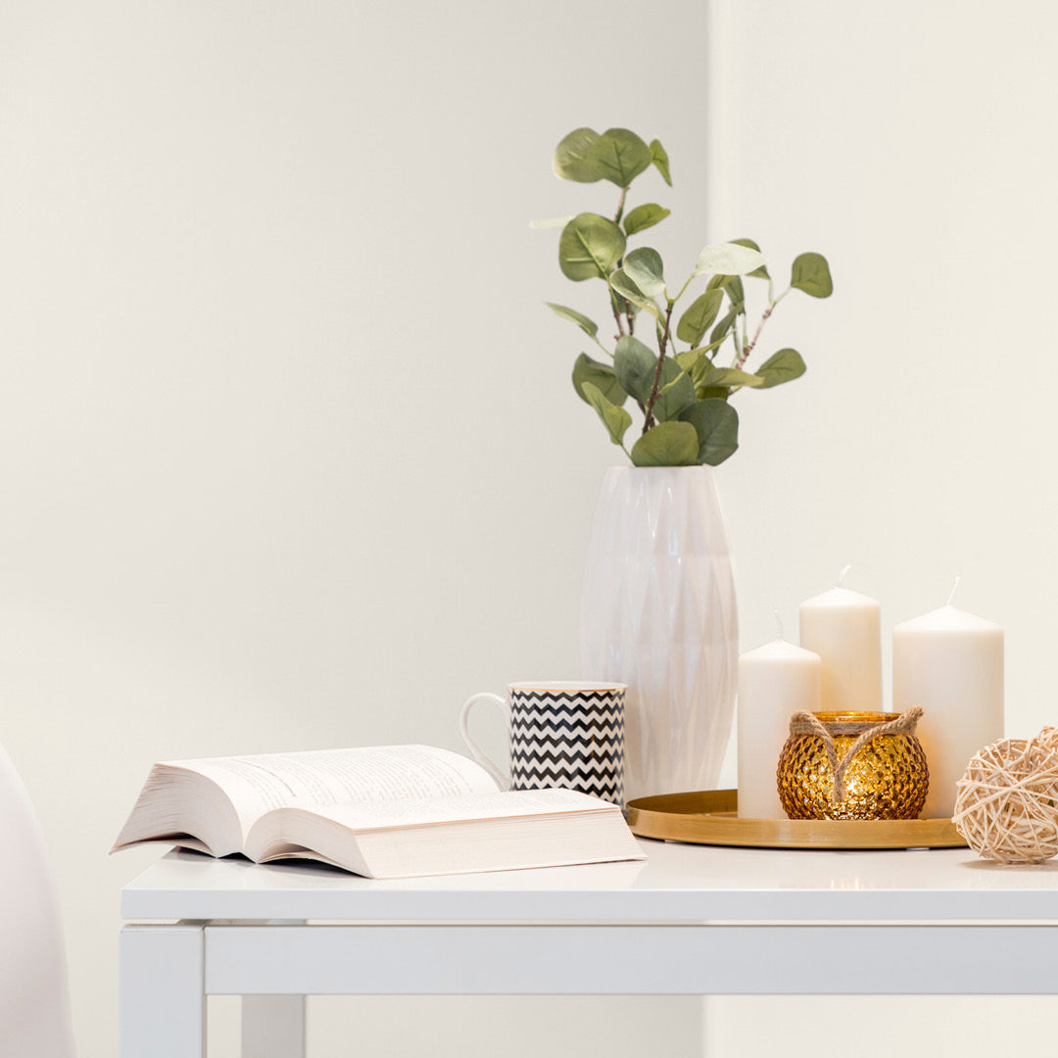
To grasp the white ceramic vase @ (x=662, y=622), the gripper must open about 0.12 m.
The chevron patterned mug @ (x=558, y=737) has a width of 0.07 m.
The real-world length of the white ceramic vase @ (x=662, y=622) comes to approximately 0.25 m.
